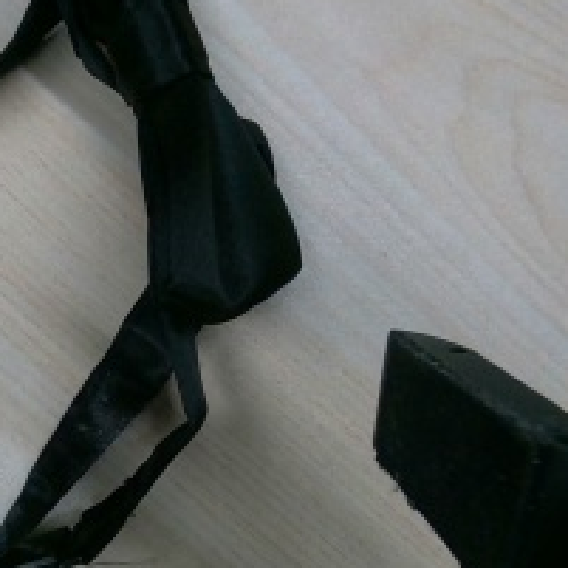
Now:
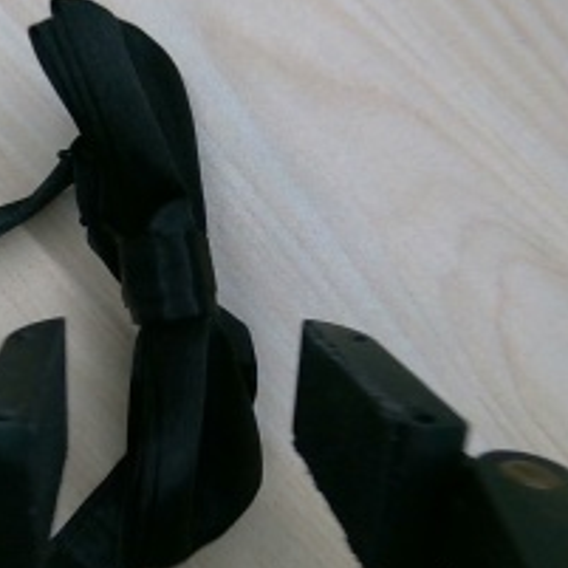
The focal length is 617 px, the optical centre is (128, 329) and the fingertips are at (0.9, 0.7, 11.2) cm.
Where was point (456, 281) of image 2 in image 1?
[464, 125]
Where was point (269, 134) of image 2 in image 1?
[249, 0]
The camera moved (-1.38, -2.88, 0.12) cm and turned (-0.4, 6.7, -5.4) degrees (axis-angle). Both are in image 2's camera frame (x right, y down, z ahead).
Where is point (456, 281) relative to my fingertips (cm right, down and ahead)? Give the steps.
Same point in image 1: (464, 125)
Lens distortion: small
With the camera's turn undone = (464, 125) rotated by (0.4, -6.7, 5.4) degrees = (393, 159)
Shift in y = 159 - 281 = -122 px
Pixels from centre = 159 - 329 = -170 px
Depth = (focal length × move down - pixels from centre × move ahead) / shift = (617 × (-2.88) - (-170) × 0.12) / (-122) = (-1776.96 - (-20.4)) / (-122) = -1756.56 / (-122) = 14.4 cm
Right of the camera = (x - centre x) × depth / focal length = (456 - 128) × 14.4 / 617 = 7.7 cm
Down from the camera = (y - centre y) × depth / focal length = (281 - 329) × 14.4 / 617 = -1.1 cm
Offset = (right, down, depth) - fingertips = (7.7, -1.1, 14.4) - (0.9, 0.7, 11.2) = (6.8, -1.8, 3.2) cm
Between the fingers? no
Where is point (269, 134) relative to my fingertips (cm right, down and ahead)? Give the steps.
Same point in image 1: (249, 0)
Lens distortion: small
With the camera's turn undone = (249, 0) rotated by (0.4, -6.7, 5.4) degrees = (206, 10)
Shift in y = 10 - 134 = -124 px
Pixels from centre = 10 - 329 = -319 px
Depth = (focal length × move down - pixels from centre × move ahead) / shift = (617 × (-2.88) - (-319) × 0.12) / (-124) = (-1776.96 - (-38.28)) / (-124) = -1738.68 / (-124) = 14.0 cm
Right of the camera = (x - centre x) × depth / focal length = (269 - 128) × 14.0 / 617 = 3.2 cm
Down from the camera = (y - centre y) × depth / focal length = (134 - 329) × 14.0 / 617 = -4.4 cm
Offset = (right, down, depth) - fingertips = (3.2, -4.4, 14.0) - (0.9, 0.7, 11.2) = (2.3, -5.1, 2.8) cm
Between the fingers? no
